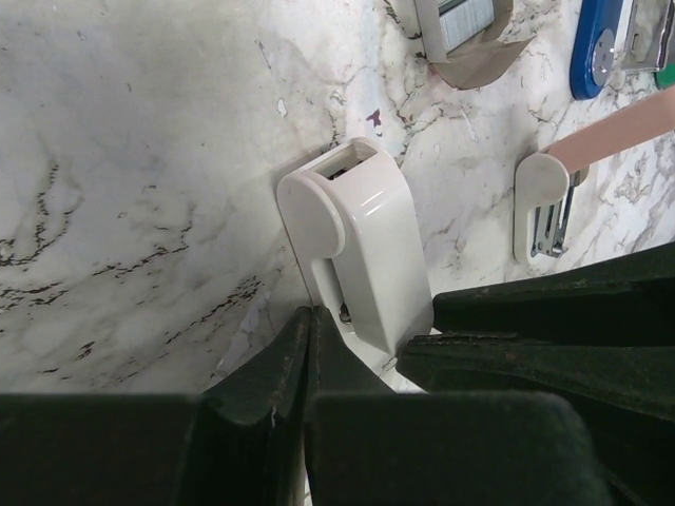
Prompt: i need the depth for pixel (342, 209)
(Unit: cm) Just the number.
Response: 11.4

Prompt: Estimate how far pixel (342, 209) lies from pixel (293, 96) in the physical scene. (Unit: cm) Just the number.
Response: 3.9

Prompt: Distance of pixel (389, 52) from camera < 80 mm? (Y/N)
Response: N

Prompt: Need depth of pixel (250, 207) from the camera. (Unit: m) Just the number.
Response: 0.128

